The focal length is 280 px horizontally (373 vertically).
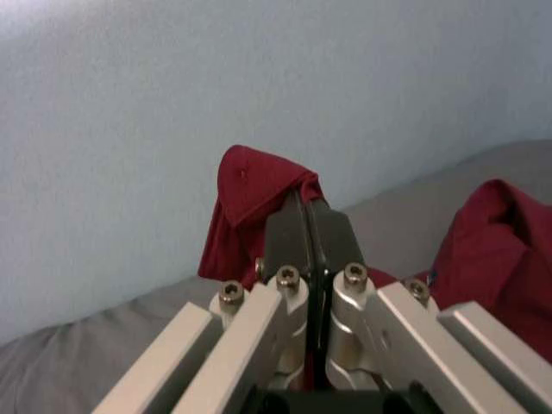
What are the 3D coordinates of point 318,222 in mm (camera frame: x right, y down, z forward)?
(19, 4, 117)

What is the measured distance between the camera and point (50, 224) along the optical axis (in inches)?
17.13

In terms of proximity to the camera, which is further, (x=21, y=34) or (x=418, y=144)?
(x=418, y=144)

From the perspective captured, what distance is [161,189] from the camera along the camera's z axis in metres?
0.453

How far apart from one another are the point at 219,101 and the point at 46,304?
0.408m

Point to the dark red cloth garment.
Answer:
(251,180)

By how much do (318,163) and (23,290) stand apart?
0.526 m

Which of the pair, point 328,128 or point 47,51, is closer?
point 47,51

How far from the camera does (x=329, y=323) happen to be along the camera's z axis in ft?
0.317

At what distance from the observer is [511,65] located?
19.96 inches

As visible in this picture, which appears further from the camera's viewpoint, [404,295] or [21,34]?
[21,34]

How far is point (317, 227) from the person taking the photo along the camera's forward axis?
0.375ft

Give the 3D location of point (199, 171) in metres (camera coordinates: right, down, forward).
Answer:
(-0.120, -0.044, 0.455)

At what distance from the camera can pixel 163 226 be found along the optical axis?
18.84 inches

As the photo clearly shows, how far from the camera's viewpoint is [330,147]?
49.0 centimetres

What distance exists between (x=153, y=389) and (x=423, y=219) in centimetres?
46.3

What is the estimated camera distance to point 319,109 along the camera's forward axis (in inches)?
18.02

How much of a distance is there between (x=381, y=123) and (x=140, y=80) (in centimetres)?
39.0
